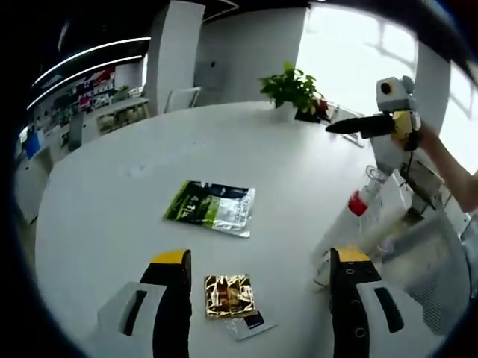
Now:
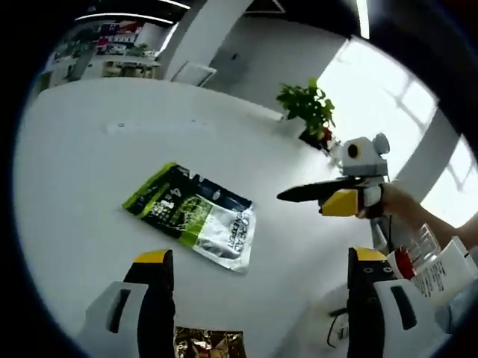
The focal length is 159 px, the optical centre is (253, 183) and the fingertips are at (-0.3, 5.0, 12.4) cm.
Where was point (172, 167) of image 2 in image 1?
[189, 183]
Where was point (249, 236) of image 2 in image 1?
[249, 212]
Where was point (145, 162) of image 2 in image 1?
[169, 187]
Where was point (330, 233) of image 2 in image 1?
[325, 191]
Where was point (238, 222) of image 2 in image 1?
[240, 205]
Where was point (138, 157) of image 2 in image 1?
[163, 185]
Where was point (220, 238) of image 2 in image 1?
[229, 217]
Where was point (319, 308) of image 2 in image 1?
[314, 254]
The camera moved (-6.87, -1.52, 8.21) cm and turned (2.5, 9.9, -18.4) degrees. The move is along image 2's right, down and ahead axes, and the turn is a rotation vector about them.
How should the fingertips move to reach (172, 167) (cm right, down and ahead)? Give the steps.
In image 1: (189, 183)
Lens distortion: too large to triangulate
Depth by eye ≈ 21.7 cm
Right of the camera ≈ -12.3 cm
Down from the camera ≈ -2.4 cm
Offset = (right, down, depth) - fingertips = (-12.3, -2.4, 21.7) - (-0.3, 5.0, 12.4) = (-12.0, -7.4, 9.3) cm
Is that point where the fingertips would close? no
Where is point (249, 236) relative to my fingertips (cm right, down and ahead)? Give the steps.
In image 1: (249, 212)
Lens distortion: small
With the camera's turn undone = (249, 212) rotated by (-2.5, -9.9, 18.4) degrees = (211, 213)
Disparity in x = 211 - 249 = -38 px
Pixels from centre = 211 - 253 = -42 px
Depth = (focal length * move right - pixels from centre * move ahead) / disparity = (159 * (-6.87) - (-42) * 8.21) / (-38) = (-1092.33 - (-344.82)) / (-38) = -747.51 / (-38) = 19.7 cm
Right of the camera ≈ -0.5 cm
Down from the camera ≈ 6.9 cm
Offset = (right, down, depth) - fingertips = (-0.5, 6.9, 19.7) - (-0.3, 5.0, 12.4) = (-0.2, 1.9, 7.3) cm
Is that point where the fingertips would close? no
